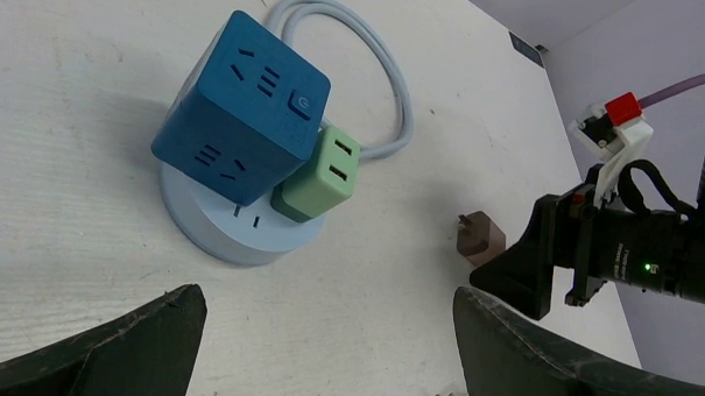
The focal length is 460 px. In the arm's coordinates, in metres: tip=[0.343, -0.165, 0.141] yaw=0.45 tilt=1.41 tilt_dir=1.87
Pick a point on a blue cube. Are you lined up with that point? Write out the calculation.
Blue cube: at (241, 107)
Spot straight below the gripper: (172, 359)
Error right in the picture ≈ -0.024 m, ignoring height (the point only appears right of the landing spot because of the viewpoint)
Error up in the picture ≈ 0.088 m
Picture right, in the arm's axes = (cos(yaw), sin(yaw)) = (cos(0.45), sin(0.45)) = (0.900, 0.435)
Picture up, in the arm's axes = (-sin(yaw), cos(yaw)) = (-0.435, 0.900)
Move = error right × picture right + error up × picture up = -0.024 × (0.900, 0.435) + 0.088 × (-0.435, 0.900) = (-0.060, 0.069) m
Target = tip + move = (0.343, -0.165) + (-0.060, 0.069) = (0.283, -0.096) m
Length of the move = √((-0.060)² + 0.069²) = 0.091 m
Lined up (within 0.02 m)? 0.091 ≥ 0.02, so no
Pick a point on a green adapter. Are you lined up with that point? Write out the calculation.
Green adapter: at (317, 175)
Spot straight below the gripper: (172, 359)
Error right in the picture ≈ 0.029 m
Error up in the picture ≈ 0.086 m
Picture right, in the arm's axes = (cos(yaw), sin(yaw)) = (cos(0.45), sin(0.45)) = (0.900, 0.435)
Picture up, in the arm's axes = (-sin(yaw), cos(yaw)) = (-0.435, 0.900)
Move = error right × picture right + error up × picture up = 0.029 × (0.900, 0.435) + 0.086 × (-0.435, 0.900) = (-0.011, 0.090) m
Target = tip + move = (0.343, -0.165) + (-0.011, 0.090) = (0.332, -0.075) m
Length of the move = √((-0.011)² + 0.090²) = 0.091 m
Lined up (within 0.02 m)? 0.091 ≥ 0.02, so no
